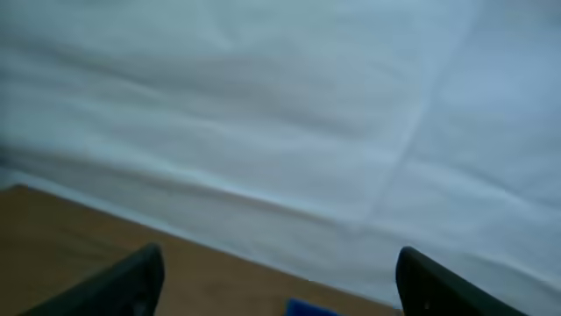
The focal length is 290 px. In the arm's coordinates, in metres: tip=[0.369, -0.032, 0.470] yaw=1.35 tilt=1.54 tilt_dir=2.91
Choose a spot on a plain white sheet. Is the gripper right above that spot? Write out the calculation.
Plain white sheet: at (318, 132)
Where the gripper would land: below the image
Error right in the image ≈ 0.088 m
Error up in the image ≈ 0.406 m
Image right, in the arm's axes = (cos(yaw), sin(yaw)) = (cos(1.35), sin(1.35)) = (0.219, 0.976)
Image up, in the arm's axes = (-sin(yaw), cos(yaw)) = (-0.976, 0.219)
Move = error right × image right + error up × image up = 0.088 × (0.219, 0.976) + 0.406 × (-0.976, 0.219) = (-0.377, 0.175) m
Goal = tip + move = (0.369, -0.032) + (-0.377, 0.175) = (-0.008, 0.143) m
Distance to move = √((-0.377)² + 0.175²) = 0.416 m
Lined up (within 0.02 m)? 0.416 ≥ 0.02, so no
